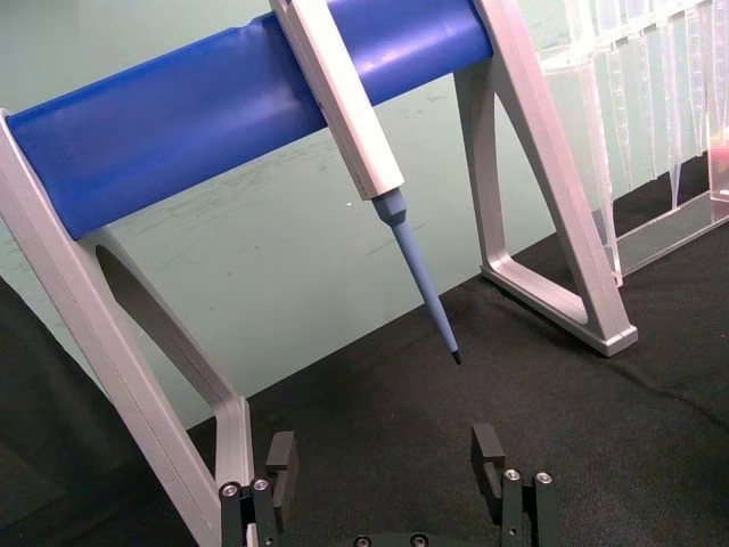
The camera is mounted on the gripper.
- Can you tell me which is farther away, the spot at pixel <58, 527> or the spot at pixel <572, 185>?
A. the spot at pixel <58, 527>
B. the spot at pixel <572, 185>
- A
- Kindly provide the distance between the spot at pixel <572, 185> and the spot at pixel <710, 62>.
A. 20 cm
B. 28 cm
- A
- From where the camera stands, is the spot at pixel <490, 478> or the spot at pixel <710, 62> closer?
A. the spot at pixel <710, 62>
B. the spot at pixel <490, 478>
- B
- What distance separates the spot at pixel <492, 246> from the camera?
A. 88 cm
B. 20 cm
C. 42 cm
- C
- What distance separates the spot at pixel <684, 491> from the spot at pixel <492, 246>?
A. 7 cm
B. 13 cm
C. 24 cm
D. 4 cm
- C
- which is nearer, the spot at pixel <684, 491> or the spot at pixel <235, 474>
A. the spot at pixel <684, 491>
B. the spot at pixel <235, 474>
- A
